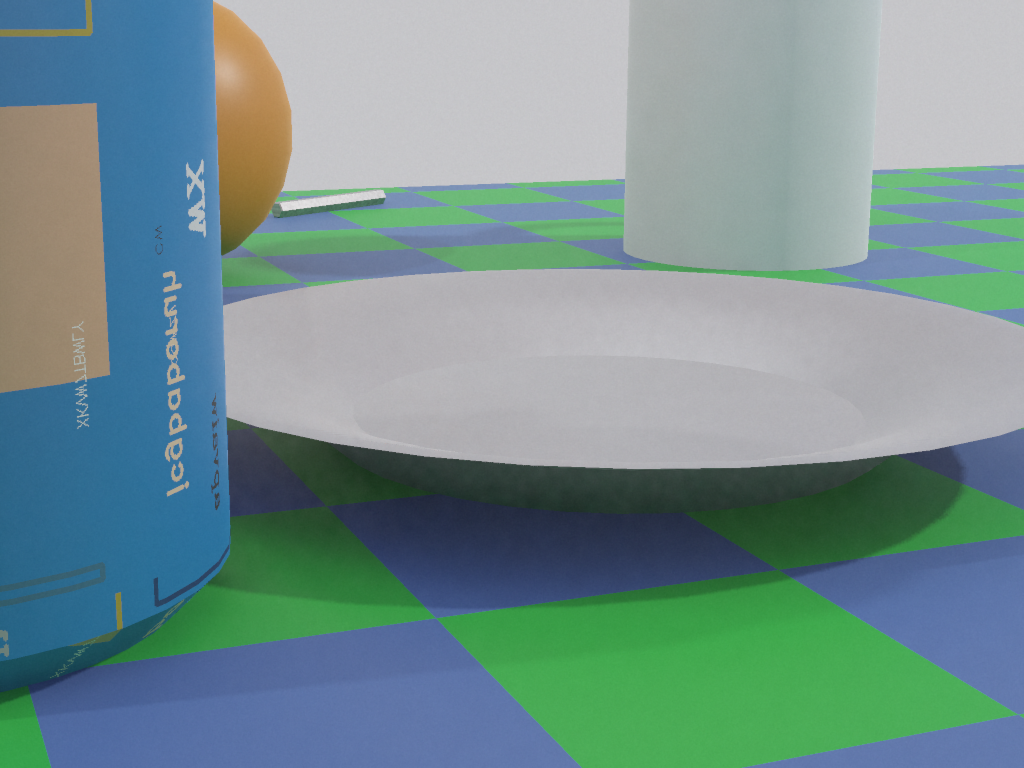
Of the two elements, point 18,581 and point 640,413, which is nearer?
point 18,581

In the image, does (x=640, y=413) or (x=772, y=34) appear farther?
(x=772, y=34)

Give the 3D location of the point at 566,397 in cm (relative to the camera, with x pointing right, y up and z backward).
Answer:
(1.0, -0.2, -28.9)

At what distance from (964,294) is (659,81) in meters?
0.105

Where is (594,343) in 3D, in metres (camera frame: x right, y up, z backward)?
(0.017, 0.008, -0.327)

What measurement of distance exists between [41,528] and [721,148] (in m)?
0.312

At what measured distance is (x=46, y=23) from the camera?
0.516 ft

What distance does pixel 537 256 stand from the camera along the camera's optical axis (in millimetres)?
477

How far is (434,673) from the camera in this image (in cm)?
18.0

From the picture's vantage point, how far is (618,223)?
551 millimetres

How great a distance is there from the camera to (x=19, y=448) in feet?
0.536

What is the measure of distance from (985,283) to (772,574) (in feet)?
0.818

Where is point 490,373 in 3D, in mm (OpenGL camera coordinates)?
(-4, 2, -308)

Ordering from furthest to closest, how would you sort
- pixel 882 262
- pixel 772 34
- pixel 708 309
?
pixel 882 262 → pixel 772 34 → pixel 708 309

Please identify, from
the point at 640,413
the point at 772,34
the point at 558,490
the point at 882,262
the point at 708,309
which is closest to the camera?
the point at 558,490

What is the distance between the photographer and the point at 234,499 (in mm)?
242

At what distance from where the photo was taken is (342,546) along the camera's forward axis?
221 mm

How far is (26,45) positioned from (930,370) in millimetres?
178

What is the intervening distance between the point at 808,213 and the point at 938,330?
155mm

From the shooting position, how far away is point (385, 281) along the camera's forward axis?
0.338 meters

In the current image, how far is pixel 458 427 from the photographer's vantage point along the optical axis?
0.268m

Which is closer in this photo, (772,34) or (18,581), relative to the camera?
(18,581)

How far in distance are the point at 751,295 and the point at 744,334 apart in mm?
17
